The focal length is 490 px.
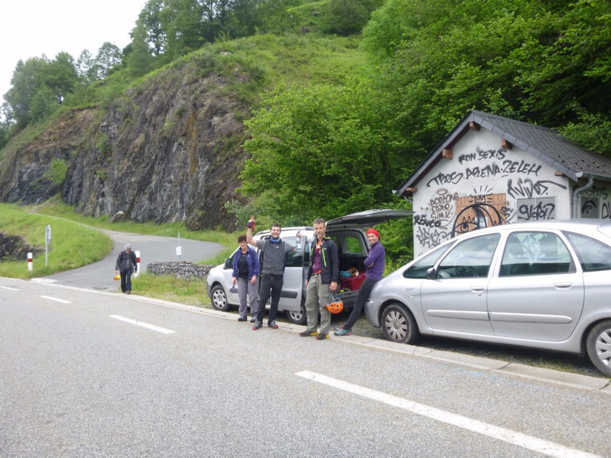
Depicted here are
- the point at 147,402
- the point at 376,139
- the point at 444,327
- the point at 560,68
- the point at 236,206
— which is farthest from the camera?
the point at 236,206

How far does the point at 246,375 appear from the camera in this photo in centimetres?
554

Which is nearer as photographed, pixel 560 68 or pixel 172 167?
pixel 560 68

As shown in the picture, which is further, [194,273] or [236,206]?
[236,206]

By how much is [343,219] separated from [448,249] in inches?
88.6

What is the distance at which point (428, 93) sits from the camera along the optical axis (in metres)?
15.3

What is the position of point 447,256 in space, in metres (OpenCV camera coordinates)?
(1.94, 0.38, 6.66)

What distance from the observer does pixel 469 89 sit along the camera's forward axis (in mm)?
14495

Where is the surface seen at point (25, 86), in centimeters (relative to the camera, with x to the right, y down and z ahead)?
(-4233, -2153, 7314)

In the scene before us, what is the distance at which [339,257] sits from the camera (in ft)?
31.8

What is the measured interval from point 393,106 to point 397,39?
391 inches

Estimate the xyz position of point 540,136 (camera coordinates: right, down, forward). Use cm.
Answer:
(488, -192, 1013)

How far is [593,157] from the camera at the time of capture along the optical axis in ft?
32.3

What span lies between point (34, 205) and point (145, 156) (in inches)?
848

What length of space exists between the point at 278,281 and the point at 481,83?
960cm

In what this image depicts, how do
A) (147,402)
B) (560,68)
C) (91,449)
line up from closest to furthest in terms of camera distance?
(91,449) → (147,402) → (560,68)

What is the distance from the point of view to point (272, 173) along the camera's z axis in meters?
16.7

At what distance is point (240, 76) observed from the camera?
131 feet

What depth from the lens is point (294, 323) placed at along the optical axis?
30.1 ft

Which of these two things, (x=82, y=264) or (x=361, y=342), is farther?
(x=82, y=264)

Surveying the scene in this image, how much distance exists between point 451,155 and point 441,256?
4.54 m

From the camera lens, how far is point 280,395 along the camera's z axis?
4.79 metres

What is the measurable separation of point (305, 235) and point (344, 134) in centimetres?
693
